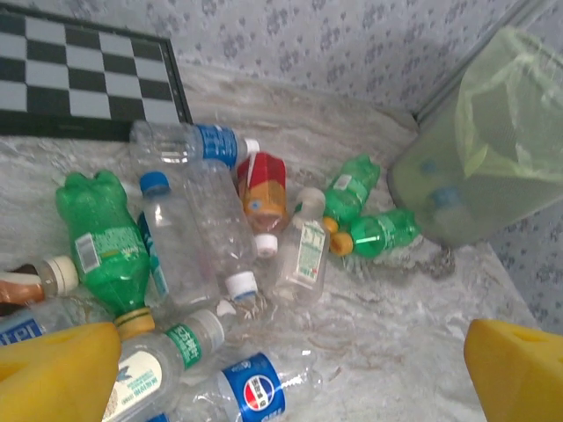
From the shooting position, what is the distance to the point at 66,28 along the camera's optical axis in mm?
441

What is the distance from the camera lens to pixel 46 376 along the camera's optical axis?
0.221 feet

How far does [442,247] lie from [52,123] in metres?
0.616

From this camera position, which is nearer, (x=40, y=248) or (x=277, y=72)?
(x=40, y=248)

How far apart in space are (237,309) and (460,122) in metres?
0.405

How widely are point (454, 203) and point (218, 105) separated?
40.8cm

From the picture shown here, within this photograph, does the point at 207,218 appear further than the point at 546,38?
No

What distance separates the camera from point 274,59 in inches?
25.86

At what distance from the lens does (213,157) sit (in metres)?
0.421

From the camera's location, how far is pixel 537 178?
1.474 feet

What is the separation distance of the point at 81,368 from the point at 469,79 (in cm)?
54.9

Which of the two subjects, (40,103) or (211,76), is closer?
(40,103)

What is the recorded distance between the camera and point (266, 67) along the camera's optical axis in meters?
0.667

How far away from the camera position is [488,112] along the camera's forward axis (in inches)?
17.73

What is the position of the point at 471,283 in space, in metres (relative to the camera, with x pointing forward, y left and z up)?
(0.601, -0.327, -0.126)

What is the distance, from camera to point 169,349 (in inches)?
11.27

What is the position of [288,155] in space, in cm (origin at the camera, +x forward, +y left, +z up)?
(56.8, -0.5, 9.3)

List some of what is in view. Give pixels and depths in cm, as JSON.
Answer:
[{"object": "Pepsi bottle", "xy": [255, 387], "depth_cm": 29.2}, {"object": "pale-green bin", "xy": [493, 149], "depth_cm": 45.7}]
